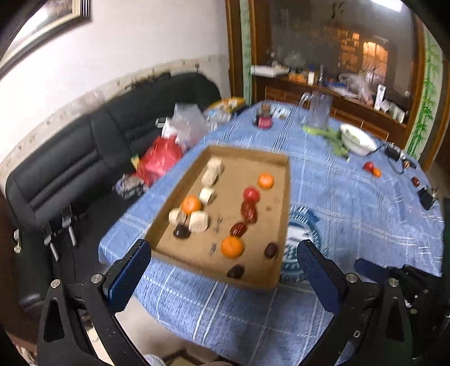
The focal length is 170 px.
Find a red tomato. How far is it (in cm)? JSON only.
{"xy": [250, 192], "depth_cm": 31.8}
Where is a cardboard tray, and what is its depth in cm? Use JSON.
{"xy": [191, 253], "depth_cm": 26.0}
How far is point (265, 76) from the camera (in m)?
1.090
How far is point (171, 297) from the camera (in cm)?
20.7
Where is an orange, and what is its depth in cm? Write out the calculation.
Pixel: (232, 247)
Opposite edges: (220, 246), (243, 246)
Apparent size = 243 - 220 = 23 px
Physical size ≈ 3.4 cm
Depth = focal length × physical size / apparent size = 170 × 3.4 / 23 = 25.1 cm
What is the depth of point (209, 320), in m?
0.183
